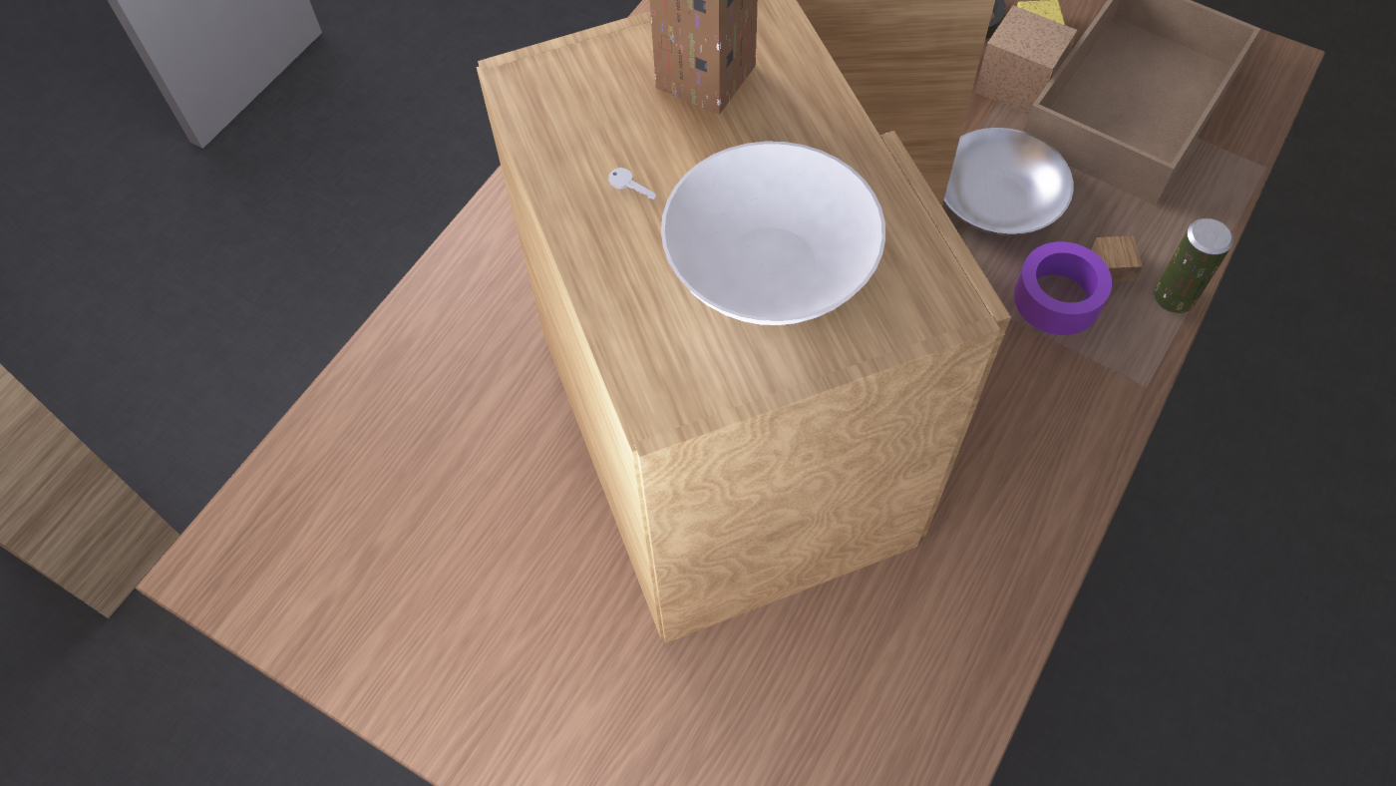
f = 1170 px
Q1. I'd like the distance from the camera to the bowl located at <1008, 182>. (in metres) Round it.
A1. 1.6 m

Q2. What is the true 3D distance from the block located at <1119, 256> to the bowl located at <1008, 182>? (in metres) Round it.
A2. 0.2 m

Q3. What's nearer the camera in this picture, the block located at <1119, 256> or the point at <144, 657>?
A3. The block located at <1119, 256>

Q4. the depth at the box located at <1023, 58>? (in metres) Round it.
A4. 1.6 m

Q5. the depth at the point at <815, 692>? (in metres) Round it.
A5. 1.3 m

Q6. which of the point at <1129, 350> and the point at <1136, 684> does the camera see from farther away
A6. The point at <1136, 684>

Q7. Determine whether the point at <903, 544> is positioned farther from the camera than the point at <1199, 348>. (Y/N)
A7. N

